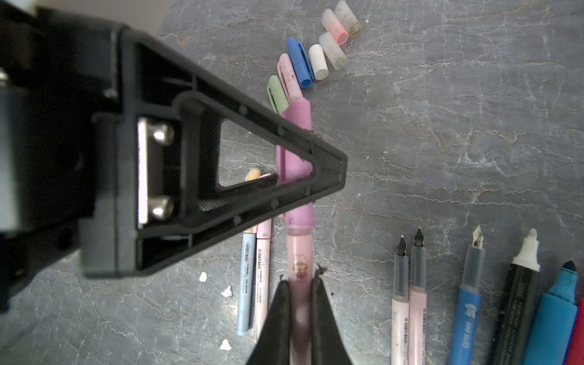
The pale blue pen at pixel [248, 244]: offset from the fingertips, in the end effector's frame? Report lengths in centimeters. left: 4.6; down: 4.9; forward: 8.3
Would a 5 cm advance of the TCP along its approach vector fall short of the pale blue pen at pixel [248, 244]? yes
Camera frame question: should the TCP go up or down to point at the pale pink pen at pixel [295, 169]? up
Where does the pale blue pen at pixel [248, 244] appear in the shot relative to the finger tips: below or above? above
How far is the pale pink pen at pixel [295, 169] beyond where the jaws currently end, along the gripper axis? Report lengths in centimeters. 2.0
